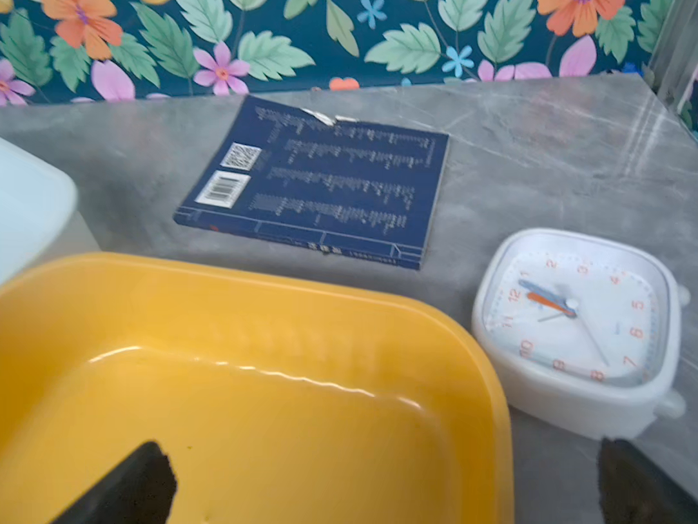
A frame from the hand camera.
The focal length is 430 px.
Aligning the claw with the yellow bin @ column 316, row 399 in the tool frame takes 32 millimetres to the left and 93 millimetres down.
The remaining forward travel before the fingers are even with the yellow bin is 101 millimetres.
